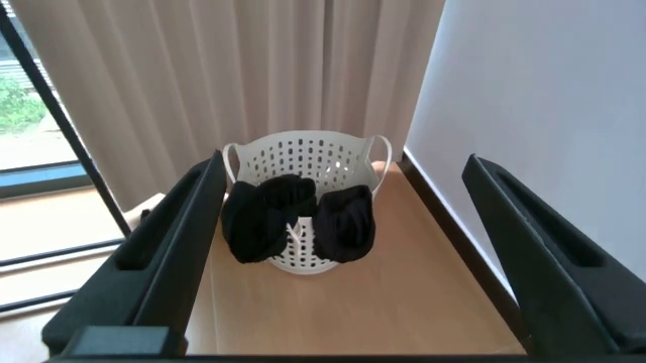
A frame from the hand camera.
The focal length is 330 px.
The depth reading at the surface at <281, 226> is 73.8 cm.
